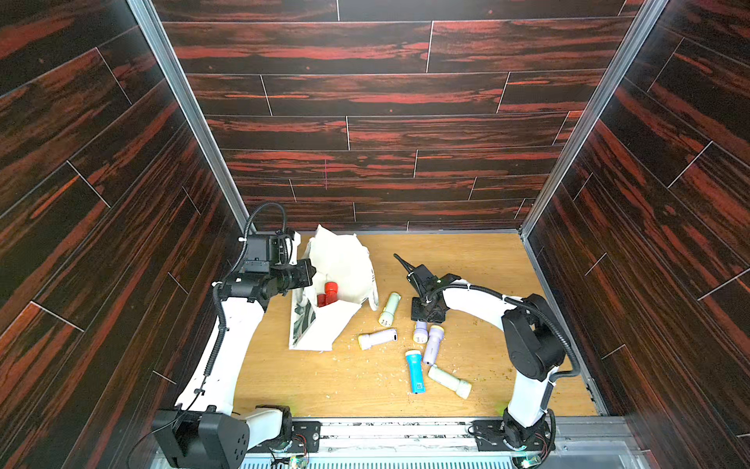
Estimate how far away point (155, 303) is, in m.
0.728
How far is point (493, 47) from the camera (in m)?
0.730
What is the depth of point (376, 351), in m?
0.898
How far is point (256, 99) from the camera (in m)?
0.816
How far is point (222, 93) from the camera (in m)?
0.820
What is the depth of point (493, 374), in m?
0.854
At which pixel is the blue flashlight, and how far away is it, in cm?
(415, 358), 85.3 cm
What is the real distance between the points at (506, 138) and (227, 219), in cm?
101.9
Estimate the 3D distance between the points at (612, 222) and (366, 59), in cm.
79.7
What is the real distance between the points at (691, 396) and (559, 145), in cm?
75.5
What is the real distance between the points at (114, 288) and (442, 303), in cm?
72.2
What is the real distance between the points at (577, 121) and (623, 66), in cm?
16.2
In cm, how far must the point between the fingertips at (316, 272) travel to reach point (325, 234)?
12.8
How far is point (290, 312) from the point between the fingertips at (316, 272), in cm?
23.0
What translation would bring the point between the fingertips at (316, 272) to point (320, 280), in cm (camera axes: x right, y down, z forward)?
-3.4, 3.9, 23.8
